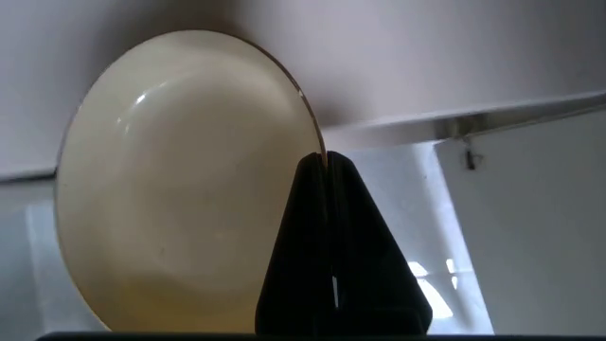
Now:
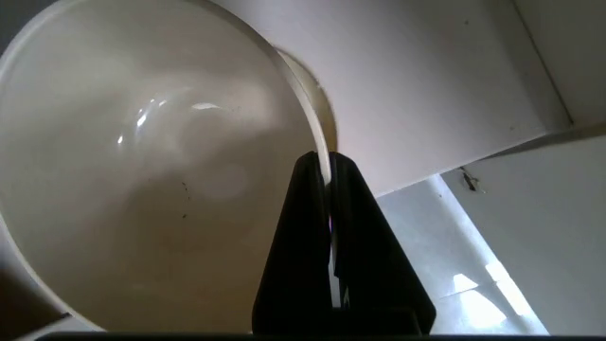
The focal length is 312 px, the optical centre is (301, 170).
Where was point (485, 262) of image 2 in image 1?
[450, 255]
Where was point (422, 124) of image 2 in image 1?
[463, 55]
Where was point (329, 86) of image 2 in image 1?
out of view
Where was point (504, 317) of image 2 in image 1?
[450, 311]
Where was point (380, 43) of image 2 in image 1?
out of view
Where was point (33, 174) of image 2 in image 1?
out of view
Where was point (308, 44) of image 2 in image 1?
out of view
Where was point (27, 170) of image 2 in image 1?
out of view
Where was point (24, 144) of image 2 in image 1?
out of view
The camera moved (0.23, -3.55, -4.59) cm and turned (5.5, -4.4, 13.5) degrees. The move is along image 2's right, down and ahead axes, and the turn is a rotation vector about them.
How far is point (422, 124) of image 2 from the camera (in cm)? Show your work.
Same point in image 1: (463, 55)
Lens distortion: small
Without the rotation = (463, 55) rotated by (-5.5, 4.4, -13.5) degrees = (459, 47)
Shift in y = 47 - 124 = -77 px
Pixels from centre = 47 - 170 = -123 px
Depth = (focal length × move down - pixels from centre × move ahead) / shift = (312 × (-3.55) - (-123) × (-4.59)) / (-77) = (-1107.6 - 564.57) / (-77) = -1672.17 / (-77) = 21.7 cm
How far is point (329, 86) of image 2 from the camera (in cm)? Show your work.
Same point in image 1: out of view, so can't triangulate
Depth by eye ≈ 22.6 cm
